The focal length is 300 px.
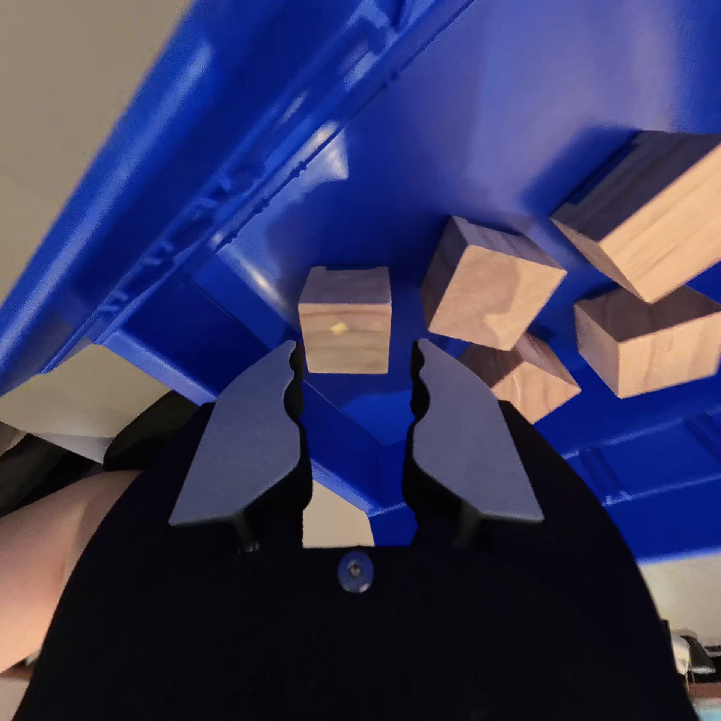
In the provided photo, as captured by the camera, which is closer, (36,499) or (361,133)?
(361,133)

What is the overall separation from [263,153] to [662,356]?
0.580ft

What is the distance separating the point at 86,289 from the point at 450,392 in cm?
9.8

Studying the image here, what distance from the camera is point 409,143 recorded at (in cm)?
12.0

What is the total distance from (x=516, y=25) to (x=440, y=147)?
38 mm

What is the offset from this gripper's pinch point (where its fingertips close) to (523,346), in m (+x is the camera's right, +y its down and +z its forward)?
(0.083, -0.001, 0.006)

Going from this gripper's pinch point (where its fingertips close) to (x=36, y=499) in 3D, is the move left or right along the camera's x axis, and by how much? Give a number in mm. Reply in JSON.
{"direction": "left", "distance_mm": 442}

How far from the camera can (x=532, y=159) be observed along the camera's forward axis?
0.403 ft

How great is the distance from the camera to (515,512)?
6.3 cm

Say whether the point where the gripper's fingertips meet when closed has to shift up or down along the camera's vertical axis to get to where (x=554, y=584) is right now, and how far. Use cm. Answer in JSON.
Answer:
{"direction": "down", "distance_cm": 4.5}

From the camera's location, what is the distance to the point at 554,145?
120 mm

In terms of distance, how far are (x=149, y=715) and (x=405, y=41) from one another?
5.65 inches

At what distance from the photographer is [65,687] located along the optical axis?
0.042 metres

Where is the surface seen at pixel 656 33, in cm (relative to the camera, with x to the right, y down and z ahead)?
(9.7, -10.8, 10.0)

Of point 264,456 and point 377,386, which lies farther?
point 377,386

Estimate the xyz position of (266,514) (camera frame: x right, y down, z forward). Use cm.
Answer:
(-2.1, 3.4, 6.7)

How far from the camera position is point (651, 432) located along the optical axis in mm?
152

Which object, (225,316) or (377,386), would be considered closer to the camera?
(225,316)

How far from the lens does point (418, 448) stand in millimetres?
77

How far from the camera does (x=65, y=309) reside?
0.069 meters

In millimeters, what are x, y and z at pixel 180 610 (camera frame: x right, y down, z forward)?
(-27, 38, 46)

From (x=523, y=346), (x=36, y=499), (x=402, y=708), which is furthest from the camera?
(x=36, y=499)

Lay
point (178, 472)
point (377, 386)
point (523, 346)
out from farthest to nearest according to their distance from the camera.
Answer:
point (377, 386) > point (523, 346) > point (178, 472)

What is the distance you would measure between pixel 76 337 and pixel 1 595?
0.742ft

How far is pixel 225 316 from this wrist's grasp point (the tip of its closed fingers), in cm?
8.2

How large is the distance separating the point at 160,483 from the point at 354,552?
0.156 feet

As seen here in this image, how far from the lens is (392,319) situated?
0.174m
